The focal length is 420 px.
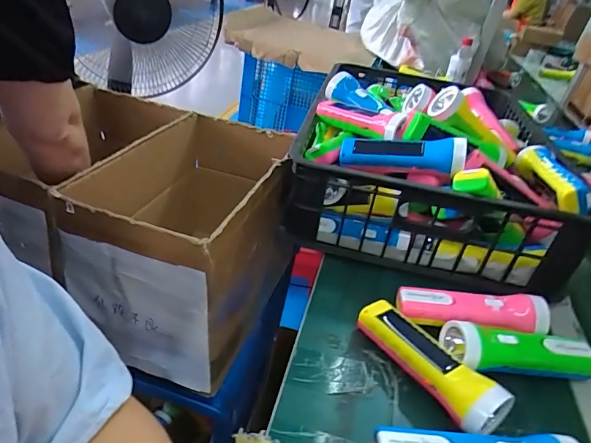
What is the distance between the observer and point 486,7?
4.282 ft

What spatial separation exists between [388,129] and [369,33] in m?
1.076

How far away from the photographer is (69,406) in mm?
265

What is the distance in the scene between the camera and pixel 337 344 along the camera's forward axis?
0.472m

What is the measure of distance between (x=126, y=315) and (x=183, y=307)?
0.096 m

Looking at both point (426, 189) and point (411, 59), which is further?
point (411, 59)

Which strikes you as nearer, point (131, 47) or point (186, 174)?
point (186, 174)

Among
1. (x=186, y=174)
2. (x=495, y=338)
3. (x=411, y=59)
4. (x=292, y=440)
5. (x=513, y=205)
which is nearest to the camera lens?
(x=292, y=440)

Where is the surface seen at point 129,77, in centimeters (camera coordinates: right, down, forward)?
(-41.6, -36.0, 103.9)

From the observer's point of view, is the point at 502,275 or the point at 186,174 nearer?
the point at 502,275

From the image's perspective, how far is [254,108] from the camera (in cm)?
171.4

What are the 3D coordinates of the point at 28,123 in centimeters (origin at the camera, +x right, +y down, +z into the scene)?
(-29.1, -10.7, 44.7)

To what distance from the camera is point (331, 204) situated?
0.610m

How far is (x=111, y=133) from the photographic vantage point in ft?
2.735

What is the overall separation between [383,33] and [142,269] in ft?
4.043

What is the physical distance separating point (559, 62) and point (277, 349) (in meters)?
1.767

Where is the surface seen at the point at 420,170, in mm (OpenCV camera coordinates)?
(166, -68, 571)

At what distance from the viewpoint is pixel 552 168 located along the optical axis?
0.598m

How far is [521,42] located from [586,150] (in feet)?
4.343

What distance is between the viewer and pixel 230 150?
780 mm

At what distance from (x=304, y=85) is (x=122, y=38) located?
0.657m

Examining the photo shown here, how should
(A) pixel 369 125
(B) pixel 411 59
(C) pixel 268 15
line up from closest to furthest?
(A) pixel 369 125 < (B) pixel 411 59 < (C) pixel 268 15

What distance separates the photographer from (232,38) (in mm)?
1444
